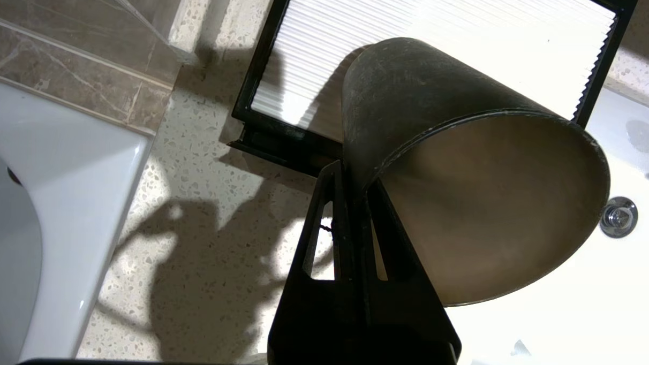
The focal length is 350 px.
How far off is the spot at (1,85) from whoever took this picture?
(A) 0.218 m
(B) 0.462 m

B

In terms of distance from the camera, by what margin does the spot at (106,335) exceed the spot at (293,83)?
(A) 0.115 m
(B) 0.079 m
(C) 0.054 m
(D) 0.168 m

C

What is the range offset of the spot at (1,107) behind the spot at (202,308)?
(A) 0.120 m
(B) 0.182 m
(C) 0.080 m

B

